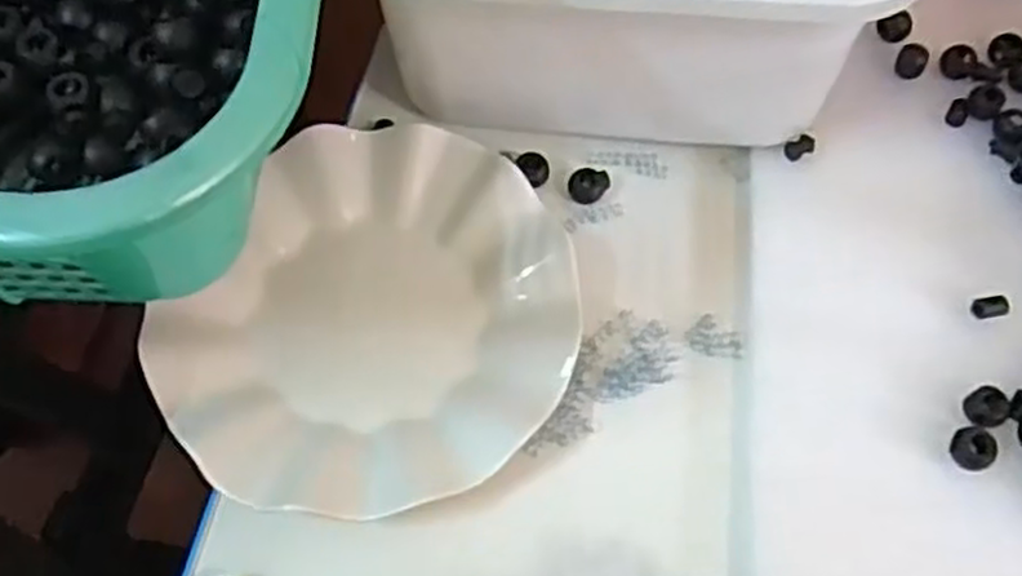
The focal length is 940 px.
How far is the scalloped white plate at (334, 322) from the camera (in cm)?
40.8
